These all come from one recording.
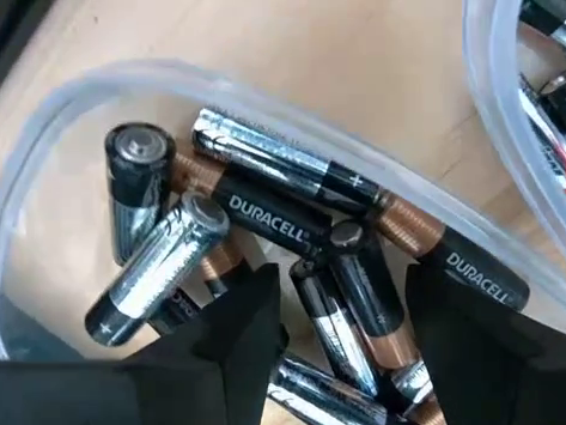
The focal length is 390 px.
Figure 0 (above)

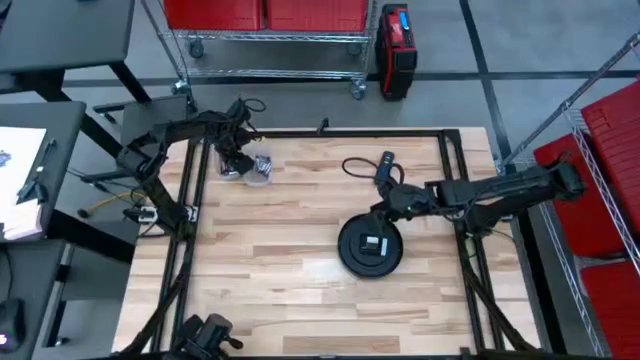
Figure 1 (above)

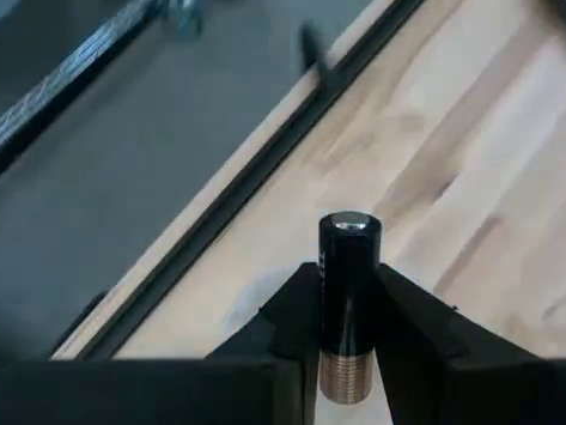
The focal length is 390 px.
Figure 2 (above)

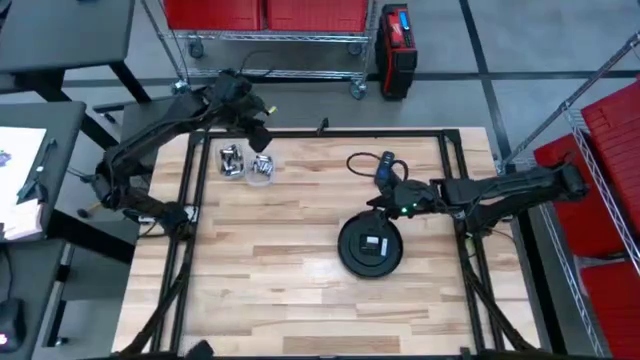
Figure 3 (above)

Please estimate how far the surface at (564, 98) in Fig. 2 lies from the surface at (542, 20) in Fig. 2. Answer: 0.095 m
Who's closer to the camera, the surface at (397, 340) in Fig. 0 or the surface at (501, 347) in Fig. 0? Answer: the surface at (501, 347) in Fig. 0
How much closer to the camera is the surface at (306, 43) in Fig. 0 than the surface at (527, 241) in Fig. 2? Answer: 0.245 m
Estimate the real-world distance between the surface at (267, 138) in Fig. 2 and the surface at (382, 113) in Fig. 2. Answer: 0.123 m
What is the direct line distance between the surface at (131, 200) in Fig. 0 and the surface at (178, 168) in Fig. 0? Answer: 0.014 m
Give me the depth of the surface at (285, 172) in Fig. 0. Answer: 0.097 m
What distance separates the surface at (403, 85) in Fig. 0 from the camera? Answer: 0.101 m
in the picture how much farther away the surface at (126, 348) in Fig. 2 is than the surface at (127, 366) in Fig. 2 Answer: 0.349 m
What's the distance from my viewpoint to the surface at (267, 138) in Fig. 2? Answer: 0.418 m
